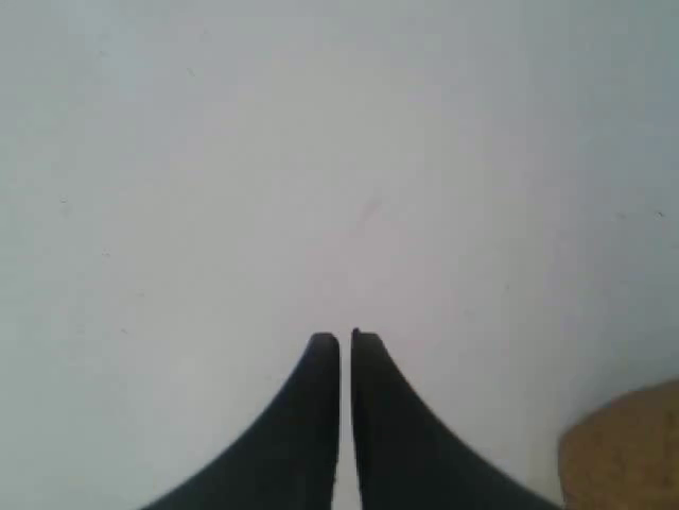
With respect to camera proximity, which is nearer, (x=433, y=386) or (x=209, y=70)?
(x=433, y=386)

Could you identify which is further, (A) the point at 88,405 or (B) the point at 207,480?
(A) the point at 88,405

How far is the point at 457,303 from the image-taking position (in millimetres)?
414

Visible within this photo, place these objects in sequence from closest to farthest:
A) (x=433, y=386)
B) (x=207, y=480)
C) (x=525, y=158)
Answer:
1. (x=207, y=480)
2. (x=433, y=386)
3. (x=525, y=158)

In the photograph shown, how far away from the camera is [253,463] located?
69 mm

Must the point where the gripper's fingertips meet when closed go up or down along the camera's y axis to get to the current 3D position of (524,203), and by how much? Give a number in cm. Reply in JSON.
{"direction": "up", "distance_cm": 5.6}

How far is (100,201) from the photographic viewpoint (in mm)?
463

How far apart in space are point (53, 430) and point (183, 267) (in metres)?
0.15

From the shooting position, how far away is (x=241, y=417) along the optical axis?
38.8cm

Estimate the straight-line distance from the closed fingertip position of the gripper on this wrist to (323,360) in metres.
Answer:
0.02

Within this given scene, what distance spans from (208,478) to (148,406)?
1.200 ft

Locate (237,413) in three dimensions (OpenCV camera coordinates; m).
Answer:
(-0.074, 0.135, 0.389)

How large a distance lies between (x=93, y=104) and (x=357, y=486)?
41.1cm

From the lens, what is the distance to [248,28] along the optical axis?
53.4cm

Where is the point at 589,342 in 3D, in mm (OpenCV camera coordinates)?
(190, 84, 397)

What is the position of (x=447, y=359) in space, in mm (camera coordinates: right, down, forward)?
(83, 97, 397)

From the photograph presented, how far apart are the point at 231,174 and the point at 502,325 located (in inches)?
10.30

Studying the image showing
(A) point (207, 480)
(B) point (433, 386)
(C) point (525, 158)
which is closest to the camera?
(A) point (207, 480)

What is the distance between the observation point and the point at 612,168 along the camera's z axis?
0.45m

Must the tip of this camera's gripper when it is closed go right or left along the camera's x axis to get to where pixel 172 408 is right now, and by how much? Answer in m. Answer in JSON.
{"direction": "left", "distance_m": 0.125}

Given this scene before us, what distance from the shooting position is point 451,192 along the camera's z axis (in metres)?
0.45

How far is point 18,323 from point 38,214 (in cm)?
9.7

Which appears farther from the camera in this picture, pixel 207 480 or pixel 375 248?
pixel 375 248

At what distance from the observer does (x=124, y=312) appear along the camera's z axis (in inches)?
16.64

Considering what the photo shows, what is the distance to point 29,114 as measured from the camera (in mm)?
504

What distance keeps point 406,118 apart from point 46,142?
0.34 metres

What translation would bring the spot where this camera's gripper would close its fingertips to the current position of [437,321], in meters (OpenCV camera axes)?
(0.077, 0.038, 0.289)
